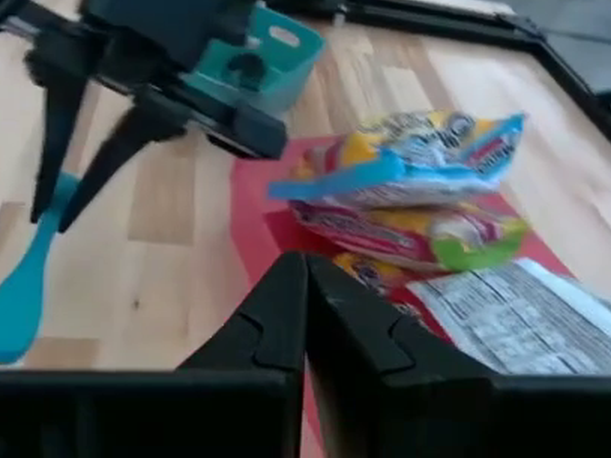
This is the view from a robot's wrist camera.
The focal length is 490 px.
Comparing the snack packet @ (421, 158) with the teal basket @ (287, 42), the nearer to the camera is the snack packet.
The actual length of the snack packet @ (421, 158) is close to 137 mm.
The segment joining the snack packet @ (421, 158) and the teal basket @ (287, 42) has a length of 270 mm.
